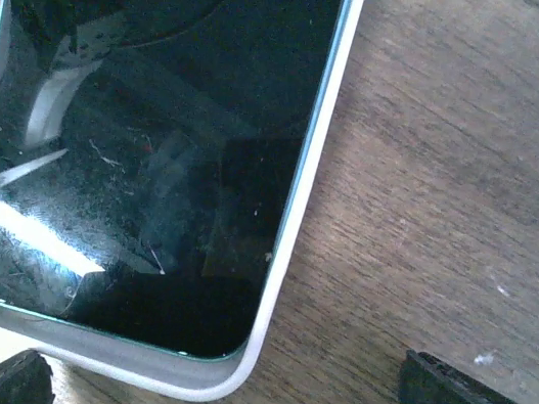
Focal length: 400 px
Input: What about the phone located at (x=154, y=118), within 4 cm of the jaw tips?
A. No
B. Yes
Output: A
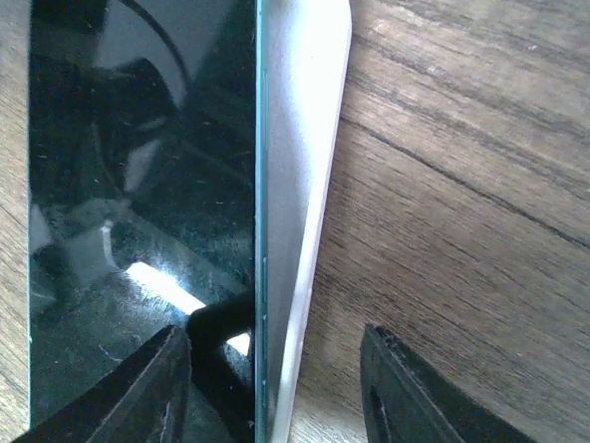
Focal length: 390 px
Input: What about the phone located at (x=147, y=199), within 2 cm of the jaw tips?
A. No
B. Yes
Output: A
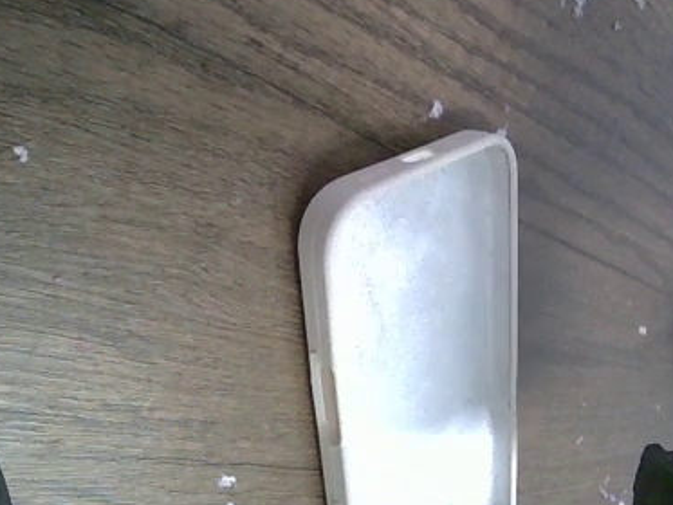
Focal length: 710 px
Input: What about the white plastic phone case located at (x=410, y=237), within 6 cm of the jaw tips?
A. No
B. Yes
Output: A
